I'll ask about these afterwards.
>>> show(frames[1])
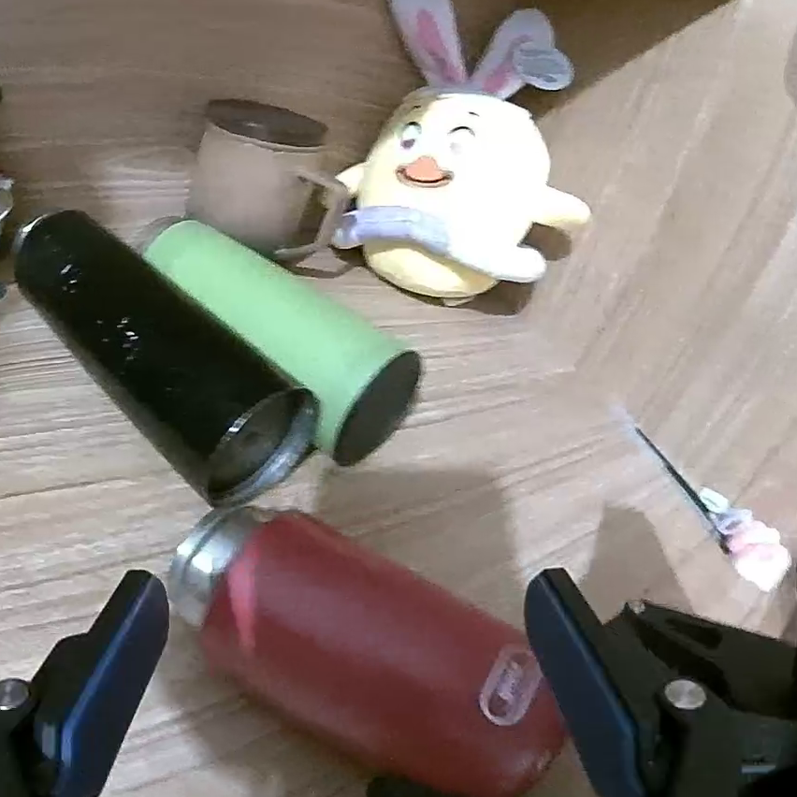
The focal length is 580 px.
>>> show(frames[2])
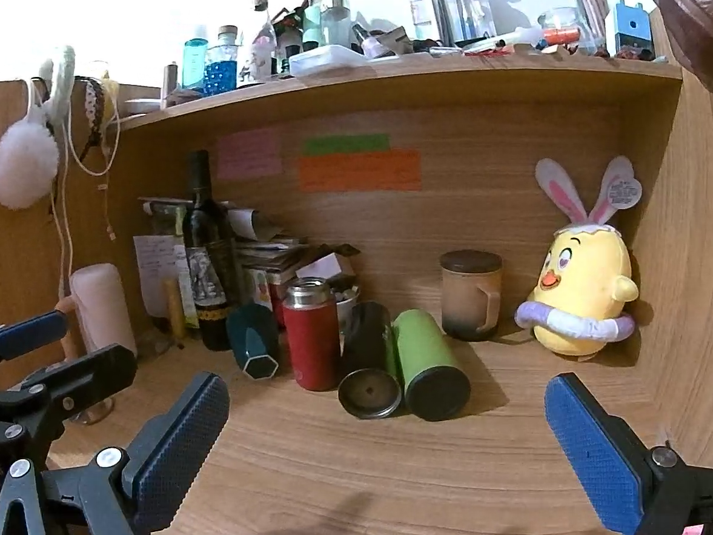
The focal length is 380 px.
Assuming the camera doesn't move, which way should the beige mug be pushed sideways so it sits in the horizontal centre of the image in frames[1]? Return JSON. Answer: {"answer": "right"}
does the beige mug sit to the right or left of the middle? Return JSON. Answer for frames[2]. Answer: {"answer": "right"}
